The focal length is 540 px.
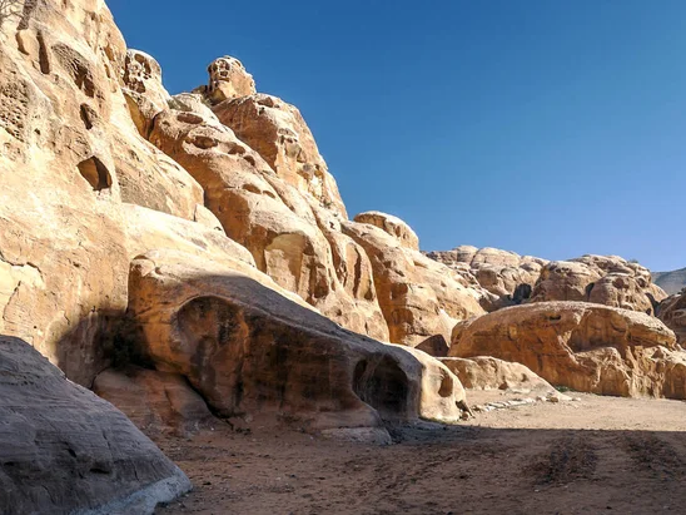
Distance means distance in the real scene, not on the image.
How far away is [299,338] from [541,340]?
51.7ft

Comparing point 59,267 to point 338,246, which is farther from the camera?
point 338,246

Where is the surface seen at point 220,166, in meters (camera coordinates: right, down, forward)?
(-4.80, -3.59, 20.98)

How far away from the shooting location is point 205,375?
8.56 meters

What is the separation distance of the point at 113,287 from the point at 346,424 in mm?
4425

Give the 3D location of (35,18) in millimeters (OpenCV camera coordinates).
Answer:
(-6047, -4704, 10462)

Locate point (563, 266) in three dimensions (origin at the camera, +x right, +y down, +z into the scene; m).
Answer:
(16.94, 0.67, 41.37)

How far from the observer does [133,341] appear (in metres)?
8.79

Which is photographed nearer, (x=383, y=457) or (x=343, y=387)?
(x=383, y=457)

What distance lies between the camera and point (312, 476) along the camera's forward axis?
19.2 ft

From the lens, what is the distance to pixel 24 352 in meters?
4.38

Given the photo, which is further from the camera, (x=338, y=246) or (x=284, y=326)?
(x=338, y=246)

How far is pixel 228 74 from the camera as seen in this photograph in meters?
39.2

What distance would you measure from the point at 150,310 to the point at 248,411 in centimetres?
232

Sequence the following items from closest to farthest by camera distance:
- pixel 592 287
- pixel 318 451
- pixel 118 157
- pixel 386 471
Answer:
pixel 386 471 → pixel 318 451 → pixel 118 157 → pixel 592 287

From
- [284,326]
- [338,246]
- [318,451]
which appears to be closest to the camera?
[318,451]

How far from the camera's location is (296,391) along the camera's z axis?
8.83 metres

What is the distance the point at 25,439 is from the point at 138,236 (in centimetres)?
718

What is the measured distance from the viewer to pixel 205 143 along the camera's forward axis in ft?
71.5

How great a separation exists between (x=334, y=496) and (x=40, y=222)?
5.65 m

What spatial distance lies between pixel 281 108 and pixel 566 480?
1191 inches

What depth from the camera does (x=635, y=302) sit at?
3657 centimetres

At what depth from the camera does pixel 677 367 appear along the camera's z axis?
2056 cm
